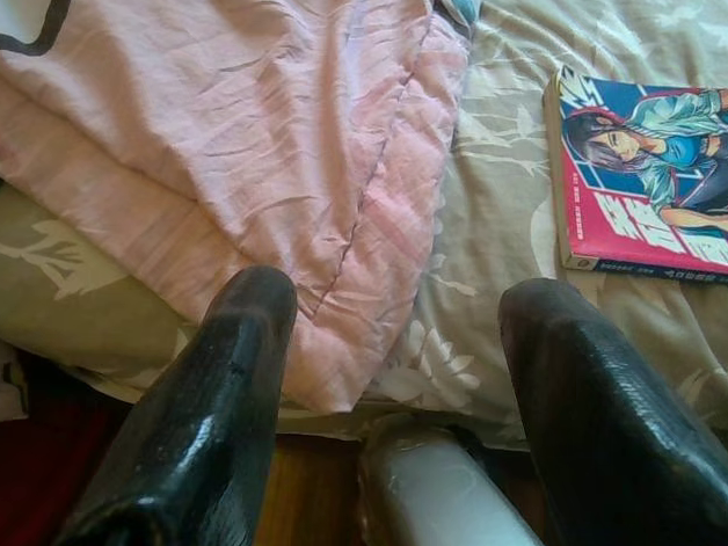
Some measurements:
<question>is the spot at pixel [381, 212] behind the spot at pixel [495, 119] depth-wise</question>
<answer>No.</answer>
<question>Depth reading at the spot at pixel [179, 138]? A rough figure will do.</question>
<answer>27 cm.</answer>
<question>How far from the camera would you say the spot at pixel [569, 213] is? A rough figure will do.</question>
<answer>29 cm.</answer>
